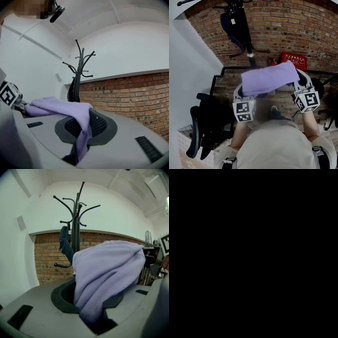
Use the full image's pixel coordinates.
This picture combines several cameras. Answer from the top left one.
**I want to know how far the coat rack at (77, 76) is from the camera. [m] A rough figure will do. Answer in JSON.**
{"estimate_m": 0.44}

**How far is the spot at pixel (122, 70) from where the picture was taken? [m] A rough figure will do. Answer in JSON.**
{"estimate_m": 0.46}

**The spot at pixel (47, 95) vs the spot at pixel (72, 41): is the first one nearer the camera? Answer in JSON.**
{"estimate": true}

